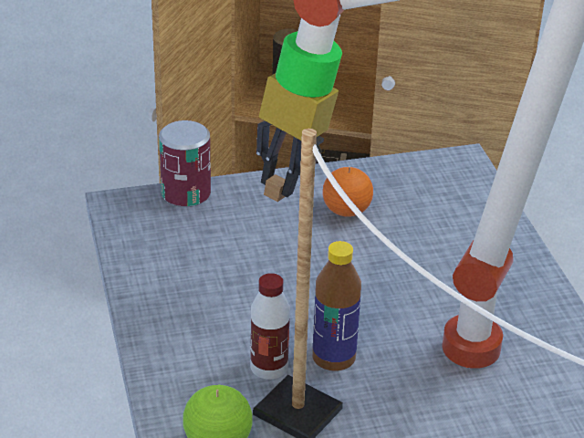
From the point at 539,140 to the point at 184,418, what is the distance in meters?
0.518

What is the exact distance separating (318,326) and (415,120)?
3.873ft

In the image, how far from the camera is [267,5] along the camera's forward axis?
2.925 meters

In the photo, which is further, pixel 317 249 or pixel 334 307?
pixel 317 249

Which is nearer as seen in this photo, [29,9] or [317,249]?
[317,249]

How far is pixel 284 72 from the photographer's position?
1.563 meters

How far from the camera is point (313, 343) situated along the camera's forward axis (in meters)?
1.654

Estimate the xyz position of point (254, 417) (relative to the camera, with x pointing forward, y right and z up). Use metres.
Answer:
(1.584, -0.046, -0.242)

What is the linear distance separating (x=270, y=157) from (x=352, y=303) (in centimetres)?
22.0

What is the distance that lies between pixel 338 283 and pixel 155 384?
0.266 metres

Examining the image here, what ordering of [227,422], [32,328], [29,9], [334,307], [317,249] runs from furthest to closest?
1. [29,9]
2. [32,328]
3. [317,249]
4. [334,307]
5. [227,422]

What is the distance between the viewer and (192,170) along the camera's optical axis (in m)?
1.878

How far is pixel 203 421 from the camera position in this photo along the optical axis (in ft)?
4.887

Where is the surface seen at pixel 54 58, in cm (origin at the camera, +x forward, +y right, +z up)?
(365.8, -67.0, 45.2)

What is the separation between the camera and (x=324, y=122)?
161.4 centimetres

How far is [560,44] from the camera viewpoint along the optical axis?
53.79 inches

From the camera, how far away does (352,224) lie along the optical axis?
189.7 cm

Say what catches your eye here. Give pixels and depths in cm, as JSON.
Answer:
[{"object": "bottle", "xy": [337, 310], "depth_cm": 159.1}]
